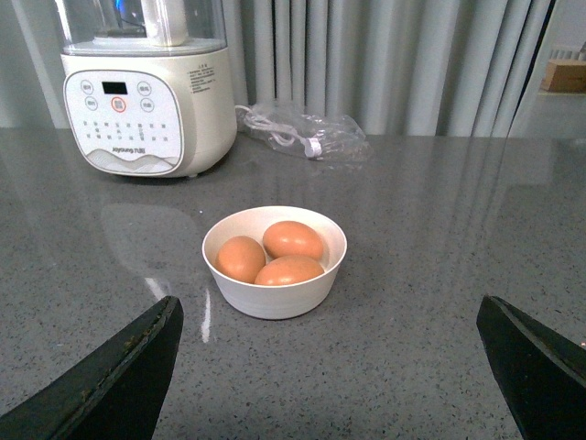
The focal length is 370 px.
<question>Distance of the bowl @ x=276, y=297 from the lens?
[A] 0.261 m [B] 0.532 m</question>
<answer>A</answer>
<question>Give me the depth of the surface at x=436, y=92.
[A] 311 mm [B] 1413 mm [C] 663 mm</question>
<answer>C</answer>
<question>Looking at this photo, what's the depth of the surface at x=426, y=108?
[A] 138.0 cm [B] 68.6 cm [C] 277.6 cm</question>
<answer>B</answer>
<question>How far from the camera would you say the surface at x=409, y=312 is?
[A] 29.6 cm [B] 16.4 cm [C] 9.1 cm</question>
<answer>A</answer>
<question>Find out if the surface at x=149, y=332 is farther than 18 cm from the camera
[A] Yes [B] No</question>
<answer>B</answer>
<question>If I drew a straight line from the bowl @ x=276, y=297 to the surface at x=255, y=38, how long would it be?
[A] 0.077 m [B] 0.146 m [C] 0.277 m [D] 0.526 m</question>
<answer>D</answer>
